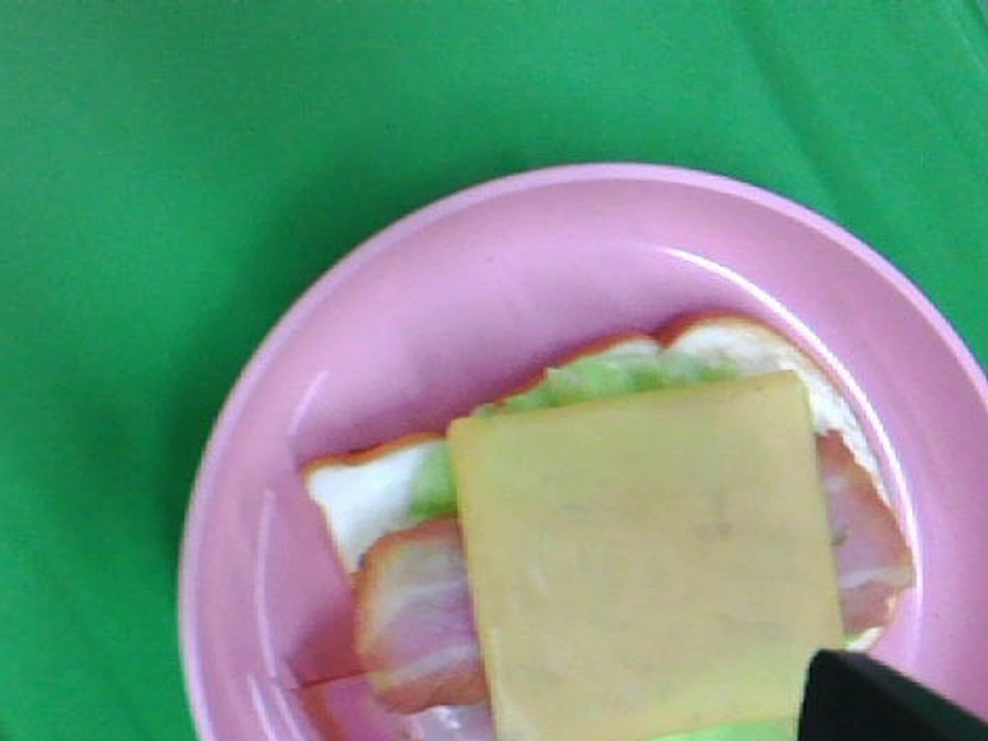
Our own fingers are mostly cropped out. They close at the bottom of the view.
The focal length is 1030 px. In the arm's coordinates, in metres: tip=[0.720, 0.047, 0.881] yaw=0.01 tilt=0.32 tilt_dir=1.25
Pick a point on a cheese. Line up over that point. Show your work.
Cheese: pixel (647, 536)
Where the gripper would land: (308, 550)
Offset right in the picture ≈ 0.079 m
Offset up in the picture ≈ 0.007 m
Picture right, in the arm's axes = (cos(yaw), sin(yaw)) = (cos(0.01), sin(0.01)) = (1.000, 0.010)
Picture up, in the arm's axes = (-sin(yaw), cos(yaw)) = (-0.010, 1.000)
Move = offset right * picture right + offset up * picture up = 0.079 * (1.000, 0.010) + 0.007 * (-0.010, 1.000) = (0.079, 0.008) m
New position = tip + move = (0.720, 0.047) + (0.079, 0.008) = (0.799, 0.055) m
Length of the move = sqrt(0.079^2 + 0.008^2) = 0.079 m
Lined up already (within 0.02 m)? 0.079 >= 0.02, so no
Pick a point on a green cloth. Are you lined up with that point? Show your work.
Green cloth: pixel (13, 229)
Where the gripper would land: (308, 550)
Offset right in the picture ≈ -0.072 m
Offset up in the picture ≈ 0.078 m
Picture right, in the arm's axes = (cos(yaw), sin(yaw)) = (cos(0.01), sin(0.01)) = (1.000, 0.010)
Picture up, in the arm's axes = (-sin(yaw), cos(yaw)) = (-0.010, 1.000)
Move = offset right * picture right + offset up * picture up = -0.072 * (1.000, 0.010) + 0.078 * (-0.010, 1.000) = (-0.073, 0.077) m
New position = tip + move = (0.720, 0.047) + (-0.073, 0.077) = (0.647, 0.124) m
Length of the move = sqrt((-0.073)^2 + 0.077^2) = 0.106 m
Lined up (within 0.02 m)? 0.106 >= 0.02, so no
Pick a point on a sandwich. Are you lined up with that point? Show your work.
Sandwich: pixel (600, 572)
Where the gripper would land: (308, 550)
Offset right in the picture ≈ 0.068 m
Offset up in the picture ≈ -0.002 m
Picture right, in the arm's axes = (cos(yaw), sin(yaw)) = (cos(0.01), sin(0.01)) = (1.000, 0.010)
Picture up, in the arm's axes = (-sin(yaw), cos(yaw)) = (-0.010, 1.000)
Move = offset right * picture right + offset up * picture up = 0.068 * (1.000, 0.010) + (-0.002) * (-0.010, 1.000) = (0.068, -0.001) m
New position = tip + move = (0.720, 0.047) + (0.068, -0.001) = (0.788, 0.046) m
Length of the move = sqrt(0.068^2 + (-0.001)^2) = 0.068 m
Lined up (within 0.02 m)? 0.068 >= 0.02, so no
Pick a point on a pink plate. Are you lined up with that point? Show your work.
Pink plate: pixel (521, 267)
Where the gripper would land: (308, 550)
Offset right in the picture ≈ 0.052 m
Offset up in the picture ≈ 0.071 m
Picture right, in the arm's axes = (cos(yaw), sin(yaw)) = (cos(0.01), sin(0.01)) = (1.000, 0.010)
Picture up, in the arm's axes = (-sin(yaw), cos(yaw)) = (-0.010, 1.000)
Move = offset right * picture right + offset up * picture up = 0.052 * (1.000, 0.010) + 0.071 * (-0.010, 1.000) = (0.051, 0.072) m
New position = tip + move = (0.720, 0.047) + (0.051, 0.072) = (0.771, 0.119) m
Length of the move = sqrt(0.051^2 + 0.072^2) = 0.088 m
Lined up (within 0.02 m)? 0.088 >= 0.02, so no
